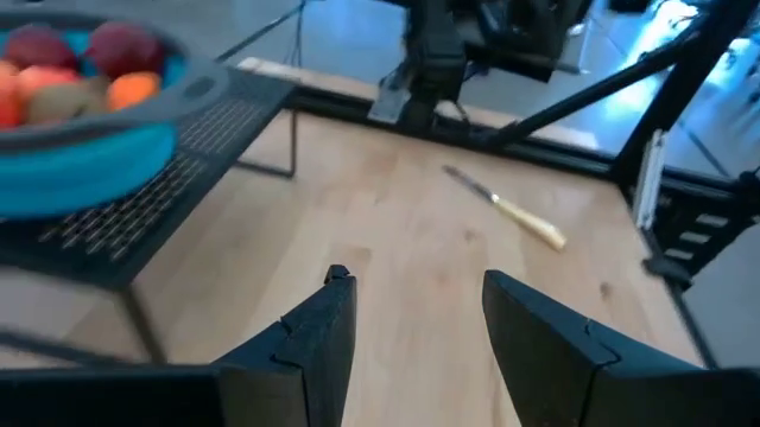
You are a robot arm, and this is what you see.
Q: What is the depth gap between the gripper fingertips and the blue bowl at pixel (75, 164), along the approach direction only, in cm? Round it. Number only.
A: 11
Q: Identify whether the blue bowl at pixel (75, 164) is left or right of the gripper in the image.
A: left
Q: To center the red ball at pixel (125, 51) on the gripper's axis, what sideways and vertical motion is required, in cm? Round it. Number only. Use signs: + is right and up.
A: [-20, 7]
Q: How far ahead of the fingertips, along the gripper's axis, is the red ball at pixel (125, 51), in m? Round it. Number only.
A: 0.20
